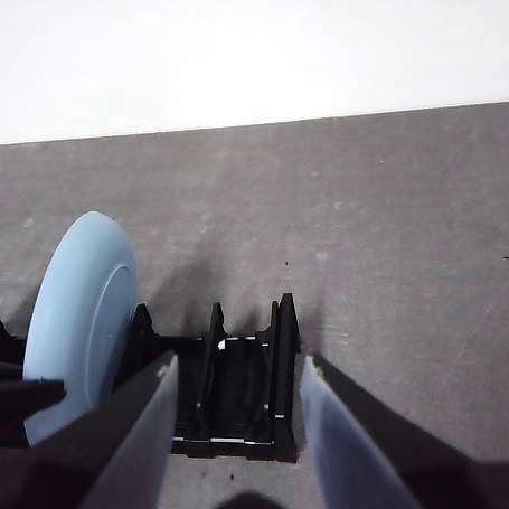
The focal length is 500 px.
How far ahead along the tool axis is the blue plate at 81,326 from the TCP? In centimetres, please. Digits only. 18.3
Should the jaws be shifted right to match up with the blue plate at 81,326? no
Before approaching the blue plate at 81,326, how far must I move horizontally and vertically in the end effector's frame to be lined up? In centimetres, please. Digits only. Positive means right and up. -10.6, -8.5
